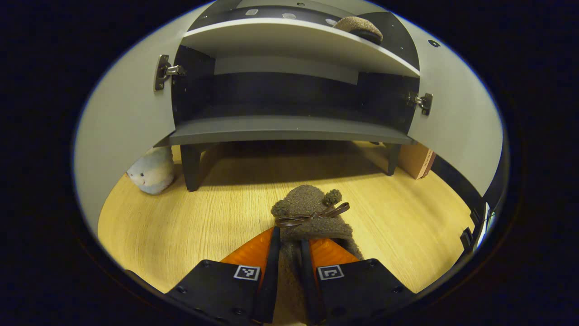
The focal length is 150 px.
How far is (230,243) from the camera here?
16.4 cm

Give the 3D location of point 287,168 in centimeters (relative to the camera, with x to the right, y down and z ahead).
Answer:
(-0.3, 1.1, 32.2)

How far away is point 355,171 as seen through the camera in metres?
0.330

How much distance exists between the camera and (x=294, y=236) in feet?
0.380

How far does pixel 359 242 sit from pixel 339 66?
51.8 cm

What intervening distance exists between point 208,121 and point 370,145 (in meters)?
0.513

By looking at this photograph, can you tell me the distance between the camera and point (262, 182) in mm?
278

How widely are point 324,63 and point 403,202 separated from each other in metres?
0.479

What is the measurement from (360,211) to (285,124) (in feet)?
0.704

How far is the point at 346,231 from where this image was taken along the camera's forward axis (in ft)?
0.400

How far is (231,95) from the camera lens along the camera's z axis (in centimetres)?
37.6

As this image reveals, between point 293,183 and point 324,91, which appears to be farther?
point 324,91

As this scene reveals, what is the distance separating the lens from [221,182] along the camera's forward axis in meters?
0.267

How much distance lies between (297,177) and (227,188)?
0.145 meters

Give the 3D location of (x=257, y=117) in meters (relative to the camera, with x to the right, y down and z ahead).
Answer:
(-0.057, -0.096, 0.240)

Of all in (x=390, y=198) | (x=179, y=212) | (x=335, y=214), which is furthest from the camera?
(x=390, y=198)

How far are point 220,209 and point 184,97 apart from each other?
24.6cm

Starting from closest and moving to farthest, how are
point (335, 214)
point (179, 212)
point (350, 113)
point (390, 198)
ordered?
point (335, 214), point (179, 212), point (390, 198), point (350, 113)

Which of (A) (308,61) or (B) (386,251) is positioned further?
(A) (308,61)

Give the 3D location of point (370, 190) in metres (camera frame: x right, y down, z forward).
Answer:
(0.176, 0.064, 0.276)

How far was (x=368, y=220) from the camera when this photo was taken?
0.693ft

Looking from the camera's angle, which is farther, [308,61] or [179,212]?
[308,61]

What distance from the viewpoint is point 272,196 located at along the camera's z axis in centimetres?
25.0
